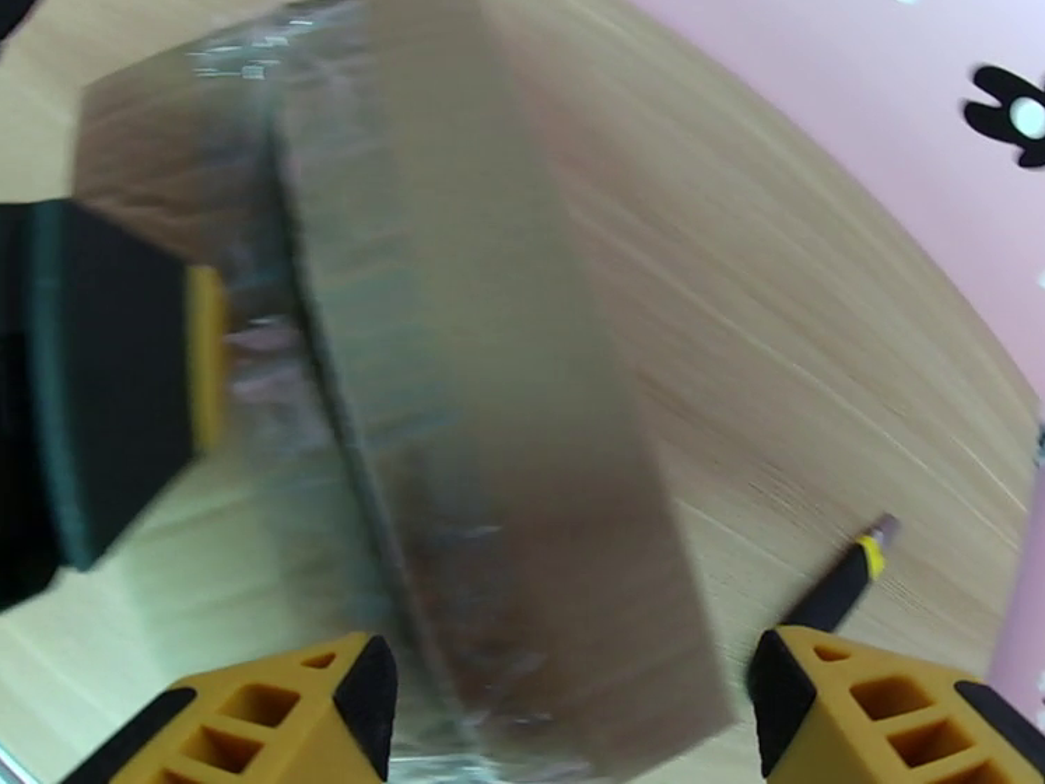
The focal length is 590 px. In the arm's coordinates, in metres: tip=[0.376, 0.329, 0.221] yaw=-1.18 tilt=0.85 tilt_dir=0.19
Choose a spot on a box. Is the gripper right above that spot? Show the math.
Box: pixel (462, 396)
Spot straight below the gripper: (541, 642)
Offset right in the image ~ -0.019 m
Offset up in the image ~ 0.053 m
Image right, in the arm's axes = (cos(yaw), sin(yaw)) = (cos(-1.18), sin(-1.18)) = (0.381, -0.925)
Image up, in the arm's axes = (-sin(yaw), cos(yaw)) = (0.925, 0.381)
Move = offset right * image right + offset up * image up = -0.019 * (0.381, -0.925) + 0.053 * (0.925, 0.381) = (0.042, 0.038) m
Target = tip + move = (0.376, 0.329) + (0.042, 0.038) = (0.418, 0.367) m
Distance to move = sqrt(0.042**2 + 0.038**2) = 0.057 m
Lined up (within 0.02 m)? 0.057 >= 0.02, so no
